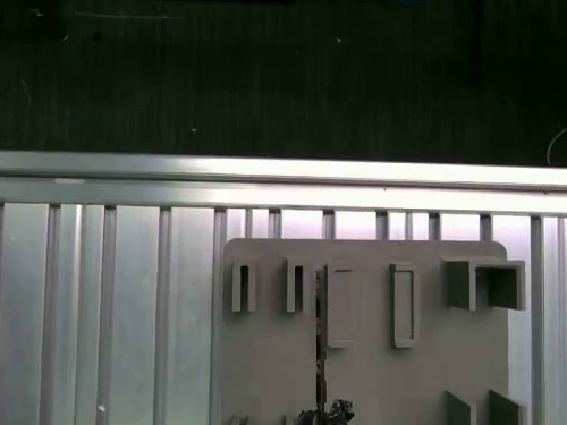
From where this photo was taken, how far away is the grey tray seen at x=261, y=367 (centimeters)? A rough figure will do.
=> Maybe 31 centimeters.
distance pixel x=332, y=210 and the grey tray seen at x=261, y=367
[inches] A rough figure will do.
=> 5 inches
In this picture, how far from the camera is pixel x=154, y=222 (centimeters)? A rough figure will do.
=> Looks like 33 centimeters.
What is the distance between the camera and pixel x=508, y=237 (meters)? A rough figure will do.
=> I'd estimate 0.34 meters.
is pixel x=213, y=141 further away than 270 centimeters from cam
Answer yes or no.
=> no
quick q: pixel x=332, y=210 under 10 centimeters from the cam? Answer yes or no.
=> no
